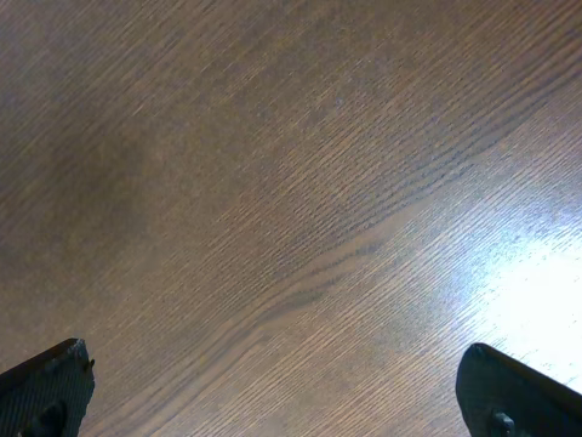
If I'm looking through this camera, how far away is the surface at 240,416? Use a full sentence. -> The camera sees the surface at 240,416 at a depth of 26.8cm.
The surface at 398,172 is how far from the surface at 146,350? Use a full sentence. -> The straight-line distance between the surface at 146,350 and the surface at 398,172 is 20.6cm.
How far off is the surface at 240,416 from the surface at 496,157? Use a full sentence. -> The distance of the surface at 496,157 from the surface at 240,416 is about 24.1cm.
camera to the surface at 347,401 distance pls
Use a full sentence. -> Seen from the camera, the surface at 347,401 lies at a depth of 26.7cm.
What distance is the surface at 496,157 from the camera at? Use a full sentence. -> Relative to the camera, the surface at 496,157 sits at a depth of 25.5cm.
So how far away from us is the surface at 398,172 in this picture? Use a full sentence. -> As far as I can tell, the surface at 398,172 is 25.6cm from the camera.
